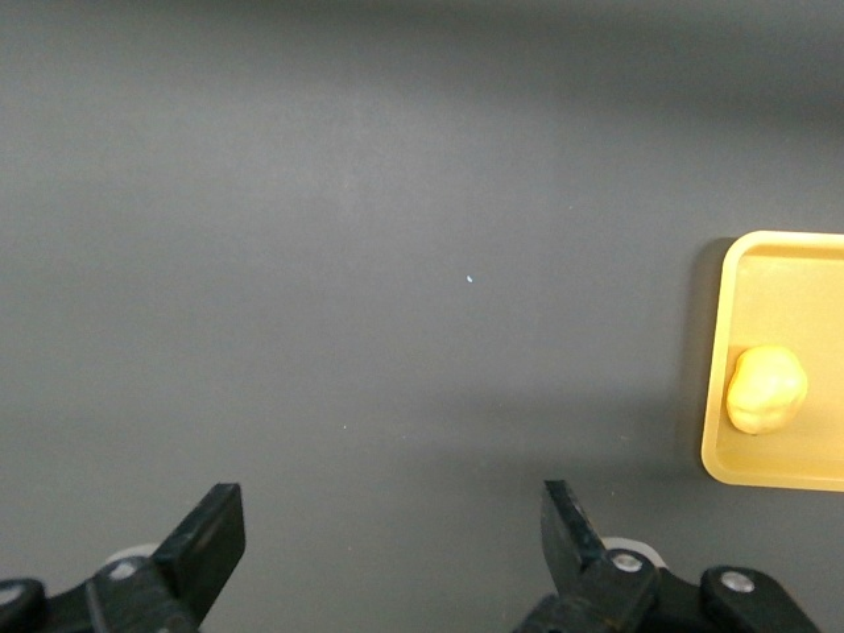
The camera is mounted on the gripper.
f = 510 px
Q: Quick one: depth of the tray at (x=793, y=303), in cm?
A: About 53.4 cm
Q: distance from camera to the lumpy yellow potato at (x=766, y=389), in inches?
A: About 19.5 in
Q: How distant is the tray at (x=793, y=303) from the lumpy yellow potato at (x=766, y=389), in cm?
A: About 10.8 cm
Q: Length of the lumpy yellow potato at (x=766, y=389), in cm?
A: About 9.3 cm
